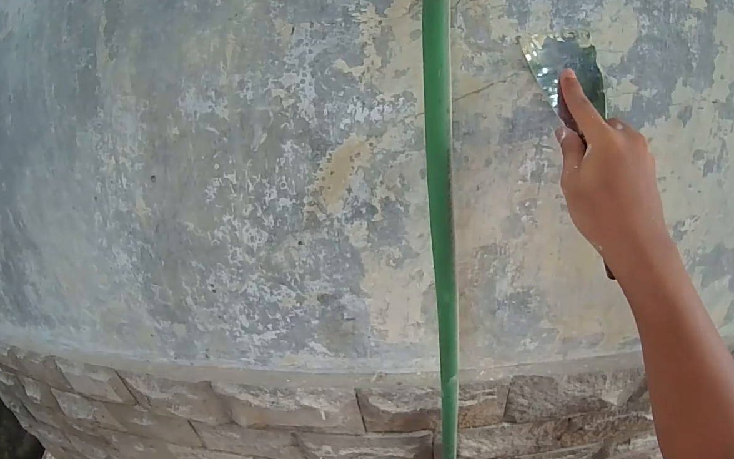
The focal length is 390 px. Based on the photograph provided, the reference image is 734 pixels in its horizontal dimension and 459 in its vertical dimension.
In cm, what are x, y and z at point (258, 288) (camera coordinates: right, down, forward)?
(-12.0, 6.1, 40.4)

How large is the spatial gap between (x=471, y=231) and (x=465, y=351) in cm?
16.3

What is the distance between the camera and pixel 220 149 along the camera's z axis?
0.33 metres

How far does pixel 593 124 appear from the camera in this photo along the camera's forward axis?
222mm

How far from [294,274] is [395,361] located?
16.2cm

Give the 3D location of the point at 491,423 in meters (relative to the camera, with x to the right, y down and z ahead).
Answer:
(0.163, 0.269, 0.462)

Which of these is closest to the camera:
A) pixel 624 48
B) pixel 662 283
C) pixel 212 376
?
pixel 662 283

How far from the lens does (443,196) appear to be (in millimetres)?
284

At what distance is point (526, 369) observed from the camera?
16.76 inches

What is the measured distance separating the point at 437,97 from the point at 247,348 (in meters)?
0.37

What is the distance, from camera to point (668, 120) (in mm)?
273

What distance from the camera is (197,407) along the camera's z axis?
471 mm

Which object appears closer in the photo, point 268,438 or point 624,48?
point 624,48

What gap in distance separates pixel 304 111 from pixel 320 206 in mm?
88

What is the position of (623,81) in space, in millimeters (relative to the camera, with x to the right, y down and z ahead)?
(216, -139, 266)

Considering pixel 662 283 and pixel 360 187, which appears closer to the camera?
pixel 662 283

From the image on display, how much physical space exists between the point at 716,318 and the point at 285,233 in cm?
58.9

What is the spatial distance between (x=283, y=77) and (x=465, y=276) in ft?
0.84

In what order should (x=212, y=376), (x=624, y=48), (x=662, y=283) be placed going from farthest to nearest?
(x=212, y=376) → (x=624, y=48) → (x=662, y=283)

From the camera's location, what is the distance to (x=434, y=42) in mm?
238

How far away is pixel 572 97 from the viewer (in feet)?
0.80

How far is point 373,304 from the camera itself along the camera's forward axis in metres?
0.40
